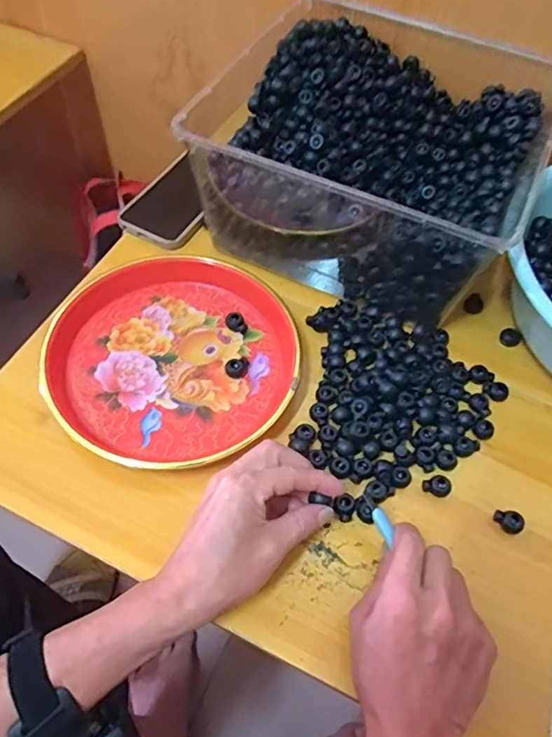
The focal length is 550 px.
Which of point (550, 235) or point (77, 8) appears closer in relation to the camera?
point (550, 235)

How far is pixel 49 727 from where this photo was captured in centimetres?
30.4

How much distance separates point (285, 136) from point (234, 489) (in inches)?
14.22

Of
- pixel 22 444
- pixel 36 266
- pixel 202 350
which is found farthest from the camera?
pixel 36 266

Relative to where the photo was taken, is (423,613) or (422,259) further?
(422,259)

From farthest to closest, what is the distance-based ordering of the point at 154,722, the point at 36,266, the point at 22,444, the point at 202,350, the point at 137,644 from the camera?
the point at 36,266, the point at 154,722, the point at 202,350, the point at 22,444, the point at 137,644

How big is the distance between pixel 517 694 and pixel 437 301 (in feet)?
1.008

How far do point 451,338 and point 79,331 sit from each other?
0.348 meters

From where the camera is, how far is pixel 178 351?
1.650ft

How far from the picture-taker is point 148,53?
716 mm

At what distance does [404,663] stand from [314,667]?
0.074 metres

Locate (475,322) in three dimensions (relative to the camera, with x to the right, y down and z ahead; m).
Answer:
(0.194, -0.044, 0.537)

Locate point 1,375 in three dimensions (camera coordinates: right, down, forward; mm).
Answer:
(-242, 7, 475)

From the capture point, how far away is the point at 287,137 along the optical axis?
0.542m

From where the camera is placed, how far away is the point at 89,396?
47.0 centimetres

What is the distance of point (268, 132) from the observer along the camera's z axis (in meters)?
0.543

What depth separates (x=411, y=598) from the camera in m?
0.336

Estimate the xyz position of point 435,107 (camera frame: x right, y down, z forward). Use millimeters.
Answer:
(166, -272, 579)

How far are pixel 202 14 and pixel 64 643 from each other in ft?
2.162

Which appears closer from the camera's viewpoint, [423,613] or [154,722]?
[423,613]

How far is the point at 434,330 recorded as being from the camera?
516 mm

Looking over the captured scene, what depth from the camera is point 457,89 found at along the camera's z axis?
57.4 cm
